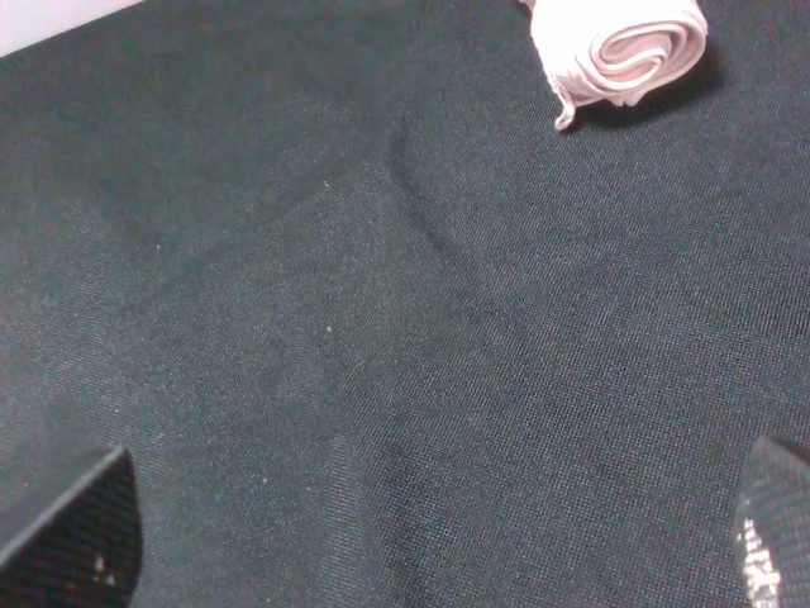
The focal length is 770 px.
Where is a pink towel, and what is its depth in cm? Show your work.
Pixel: (605, 50)
Edges: (543, 64), (705, 21)
Span in pixels = sqrt((705 - 543)^2 + (64 - 21)^2) = 168 px
True span ≈ 9.1 cm
Depth = focal length * true span / span in pixels = 770 * 9.1 / 168 = 41.7 cm
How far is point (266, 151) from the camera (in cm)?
50.9
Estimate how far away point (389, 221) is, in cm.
45.9
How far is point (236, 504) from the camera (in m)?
0.377
